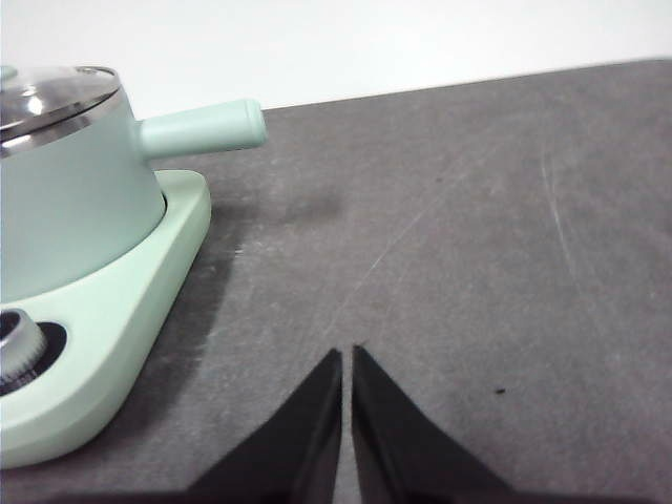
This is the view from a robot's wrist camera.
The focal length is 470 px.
What's the camera depth reading for the small steamer at pixel (74, 198)?
26.8 cm
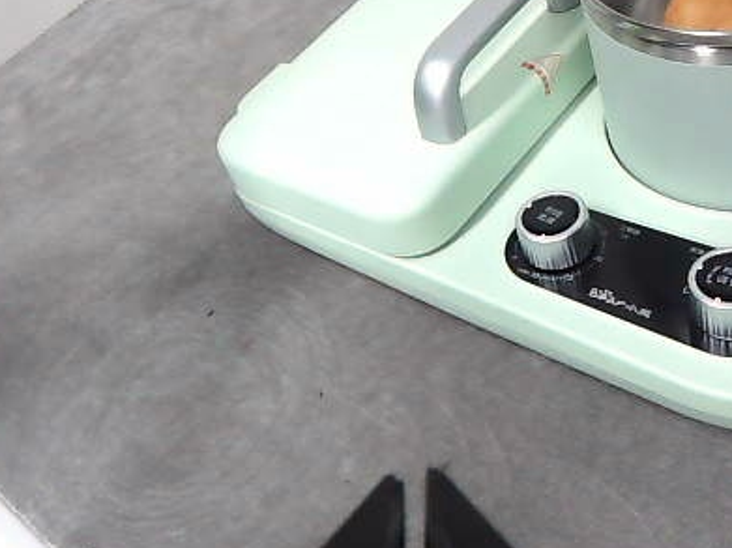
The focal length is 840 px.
What's the camera depth reading for the surface at (427, 272)?
41.3 cm
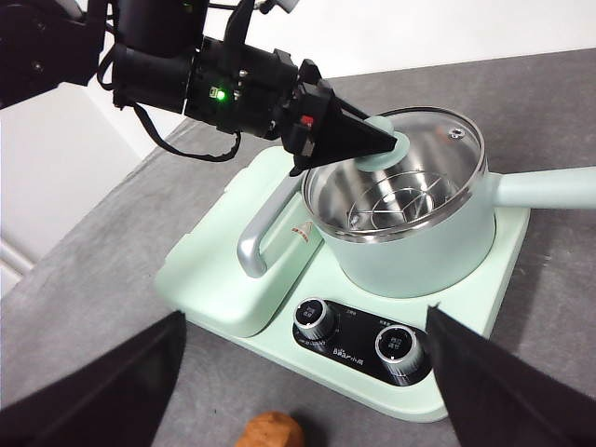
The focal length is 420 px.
What's the camera depth reading for the surface at (65, 260)?
79.3 cm
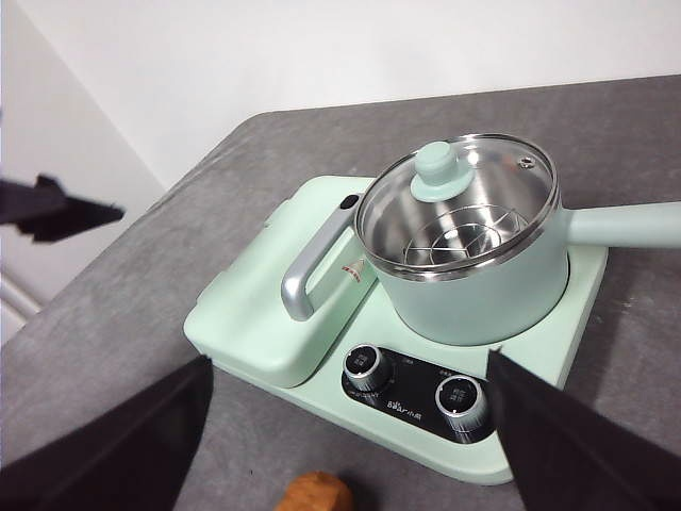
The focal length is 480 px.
What's the camera depth reading for the lid at pixel (501, 192)?
38.1 cm
